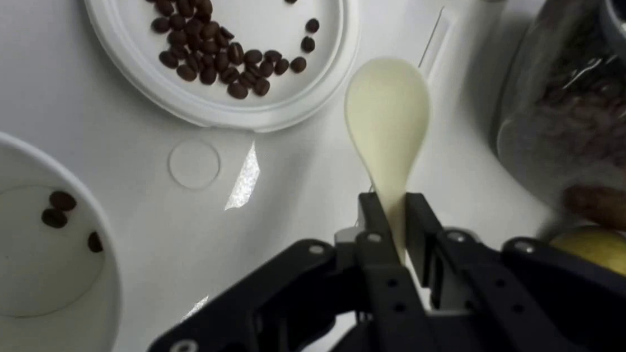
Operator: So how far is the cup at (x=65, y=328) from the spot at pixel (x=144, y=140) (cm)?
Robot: The distance is about 9.4 cm.
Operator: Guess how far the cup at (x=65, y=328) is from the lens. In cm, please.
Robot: Depth: 18.1 cm.
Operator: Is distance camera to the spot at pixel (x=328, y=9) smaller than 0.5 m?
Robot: Yes.
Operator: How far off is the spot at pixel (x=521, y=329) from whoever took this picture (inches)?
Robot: Depth: 3.1 in.
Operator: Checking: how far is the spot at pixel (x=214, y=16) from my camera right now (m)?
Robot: Estimated at 0.231 m.
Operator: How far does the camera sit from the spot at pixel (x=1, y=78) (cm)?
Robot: Around 19.5 cm.
